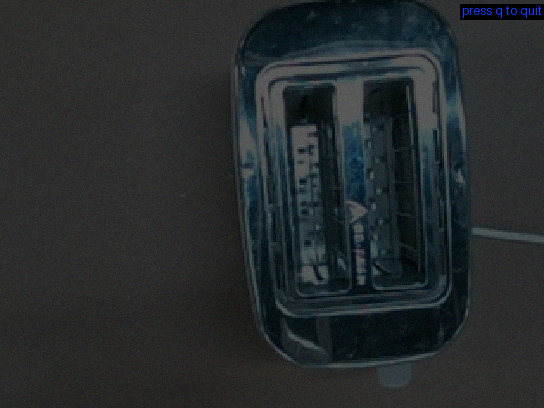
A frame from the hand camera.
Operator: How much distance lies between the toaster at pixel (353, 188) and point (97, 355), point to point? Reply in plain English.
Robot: The straight-line distance between the toaster at pixel (353, 188) and point (97, 355) is 329 mm.
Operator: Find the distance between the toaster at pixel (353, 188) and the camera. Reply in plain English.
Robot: The camera is separated from the toaster at pixel (353, 188) by 450 mm.
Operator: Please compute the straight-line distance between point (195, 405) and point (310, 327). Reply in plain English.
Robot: The distance separating point (195, 405) and point (310, 327) is roughly 238 mm.
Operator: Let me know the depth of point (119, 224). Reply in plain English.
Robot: Point (119, 224) is at a depth of 630 mm.
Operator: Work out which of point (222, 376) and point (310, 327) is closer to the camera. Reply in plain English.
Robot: Between point (222, 376) and point (310, 327), the one that comes first in depth is point (310, 327).
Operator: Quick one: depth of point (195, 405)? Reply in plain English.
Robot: From the viewpoint of this photo, point (195, 405) is 636 mm away.
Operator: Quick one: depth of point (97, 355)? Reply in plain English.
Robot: The range from the camera to point (97, 355) is 634 mm.
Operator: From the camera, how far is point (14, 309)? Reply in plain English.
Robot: The depth of point (14, 309) is 632 mm.
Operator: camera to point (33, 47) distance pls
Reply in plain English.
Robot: Measured from the camera, point (33, 47) is 626 mm away.
